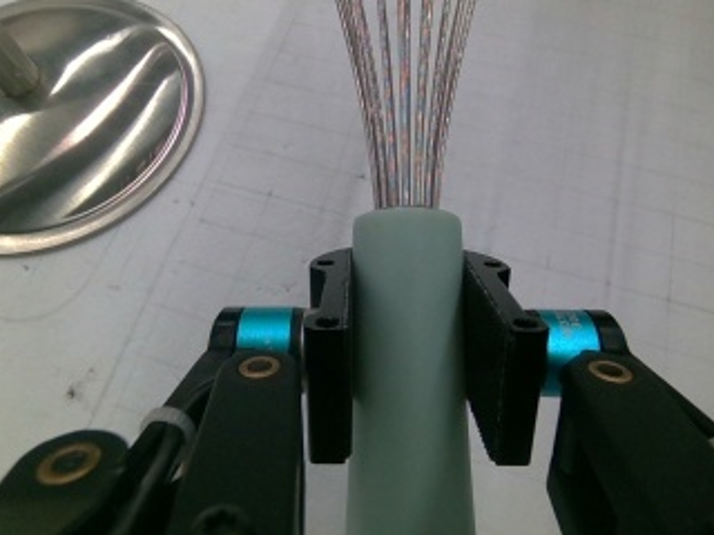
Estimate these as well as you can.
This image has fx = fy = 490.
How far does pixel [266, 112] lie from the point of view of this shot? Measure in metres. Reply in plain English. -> Approximately 0.227 m.
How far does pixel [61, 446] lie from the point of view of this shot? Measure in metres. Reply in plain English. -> Approximately 0.056 m.
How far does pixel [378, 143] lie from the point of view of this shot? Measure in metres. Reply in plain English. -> Approximately 0.105 m.
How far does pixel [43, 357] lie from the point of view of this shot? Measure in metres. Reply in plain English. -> Approximately 0.186 m.
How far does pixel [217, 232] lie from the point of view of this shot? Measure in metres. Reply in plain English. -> Approximately 0.204 m.
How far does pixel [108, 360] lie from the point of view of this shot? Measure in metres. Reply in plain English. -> Approximately 0.185 m.
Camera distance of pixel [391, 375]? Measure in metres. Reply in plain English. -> About 0.076 m.
